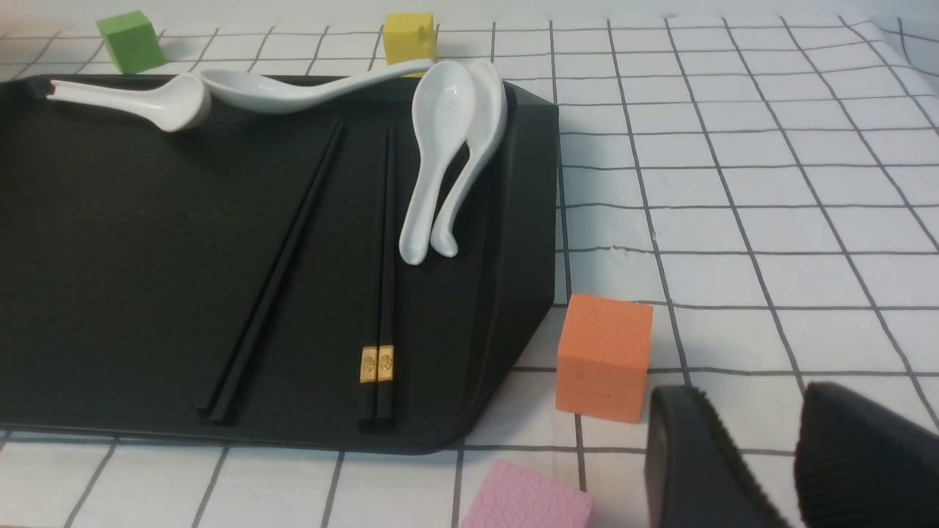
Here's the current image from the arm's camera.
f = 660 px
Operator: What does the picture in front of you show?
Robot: A black tray holding white spoons and dark chopsticks sits on a white surface with a dark grid, with several coloured blocks around it.
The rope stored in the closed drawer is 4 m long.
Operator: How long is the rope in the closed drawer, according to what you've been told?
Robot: The rope is 4 m long.
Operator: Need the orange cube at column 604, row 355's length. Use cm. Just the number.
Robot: 4.9
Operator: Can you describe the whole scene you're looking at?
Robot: A black tray lies on a white surface marked with dark grid lines, and it holds white spoons and dark chopsticks. Coloured blocks are placed around the tray, and the dark fingers of your gripper show at the bottom right.
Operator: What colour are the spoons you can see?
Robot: White
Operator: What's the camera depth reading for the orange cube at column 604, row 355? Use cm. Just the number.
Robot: 25.4
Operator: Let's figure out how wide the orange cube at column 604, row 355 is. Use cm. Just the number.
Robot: 3.4
